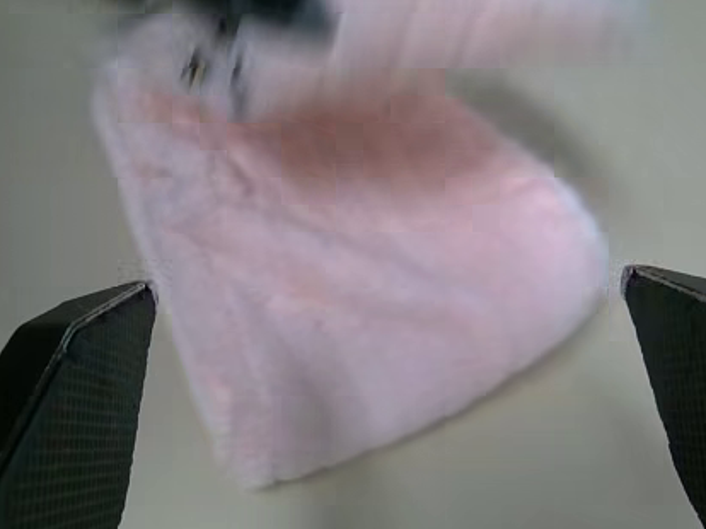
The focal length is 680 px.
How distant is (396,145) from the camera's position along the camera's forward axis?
257 mm

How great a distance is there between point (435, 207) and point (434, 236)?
0.01 meters

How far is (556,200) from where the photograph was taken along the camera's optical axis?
9.80 inches

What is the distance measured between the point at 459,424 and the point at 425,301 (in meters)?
0.04

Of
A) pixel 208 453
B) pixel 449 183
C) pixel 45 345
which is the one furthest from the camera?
pixel 449 183

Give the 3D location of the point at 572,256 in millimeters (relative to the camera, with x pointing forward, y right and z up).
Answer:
(234, 75, 3)

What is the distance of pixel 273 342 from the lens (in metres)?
0.20

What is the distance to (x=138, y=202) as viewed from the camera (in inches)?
8.83

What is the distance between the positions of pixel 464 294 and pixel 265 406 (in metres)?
0.07

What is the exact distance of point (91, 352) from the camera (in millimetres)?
75

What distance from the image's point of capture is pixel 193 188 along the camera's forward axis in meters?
0.23

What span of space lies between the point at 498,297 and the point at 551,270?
0.03 metres

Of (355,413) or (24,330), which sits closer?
(24,330)

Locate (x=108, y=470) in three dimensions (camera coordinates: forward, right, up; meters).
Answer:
(0.079, -0.029, -0.024)

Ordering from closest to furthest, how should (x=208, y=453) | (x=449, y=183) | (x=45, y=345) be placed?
(x=45, y=345) < (x=208, y=453) < (x=449, y=183)

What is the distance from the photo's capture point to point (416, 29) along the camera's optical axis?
0.19 meters

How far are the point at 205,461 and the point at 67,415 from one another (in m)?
0.11

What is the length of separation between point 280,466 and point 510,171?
0.14 metres

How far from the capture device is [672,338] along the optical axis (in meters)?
0.09

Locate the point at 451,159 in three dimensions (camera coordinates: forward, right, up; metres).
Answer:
(0.257, 0.037, 0.040)

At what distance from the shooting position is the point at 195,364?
0.19 meters

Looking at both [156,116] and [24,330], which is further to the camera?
[156,116]

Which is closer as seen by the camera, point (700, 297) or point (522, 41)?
point (700, 297)
